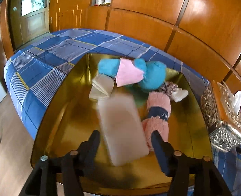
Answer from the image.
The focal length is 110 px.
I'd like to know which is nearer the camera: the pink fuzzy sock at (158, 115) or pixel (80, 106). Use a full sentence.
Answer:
The nearer to the camera, of the pink fuzzy sock at (158, 115) and pixel (80, 106), is the pink fuzzy sock at (158, 115).
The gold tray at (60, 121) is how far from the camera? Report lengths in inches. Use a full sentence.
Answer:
The distance from the camera to the gold tray at (60, 121) is 6.9 in.
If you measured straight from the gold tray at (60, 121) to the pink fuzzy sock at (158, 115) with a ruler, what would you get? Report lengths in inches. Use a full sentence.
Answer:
Measured point to point, the gold tray at (60, 121) and the pink fuzzy sock at (158, 115) are 7.1 in apart.
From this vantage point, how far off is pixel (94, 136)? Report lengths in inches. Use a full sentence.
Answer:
Relative to the camera, pixel (94, 136) sits at a depth of 3.7 in.
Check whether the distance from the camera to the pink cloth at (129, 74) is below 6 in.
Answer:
no
